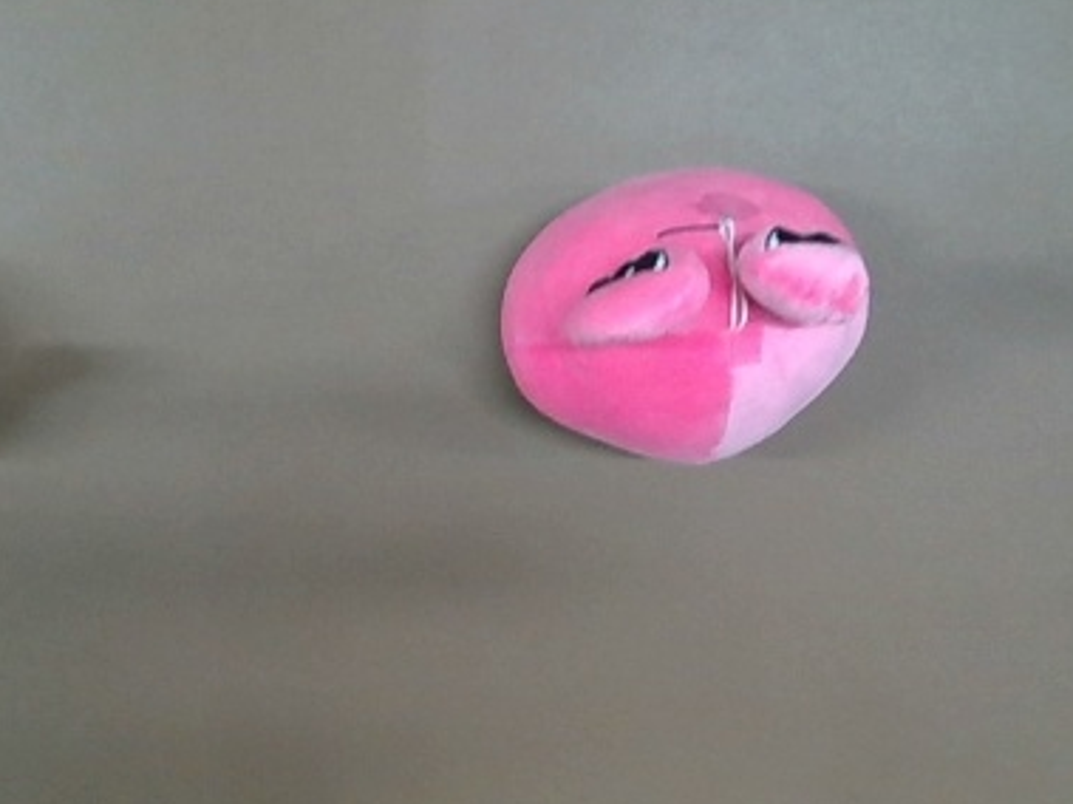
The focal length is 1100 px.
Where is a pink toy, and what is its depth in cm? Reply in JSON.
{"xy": [686, 309], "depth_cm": 46.3}
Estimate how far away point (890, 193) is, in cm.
62.4
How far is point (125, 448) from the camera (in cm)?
68.5
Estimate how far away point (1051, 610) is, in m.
0.674
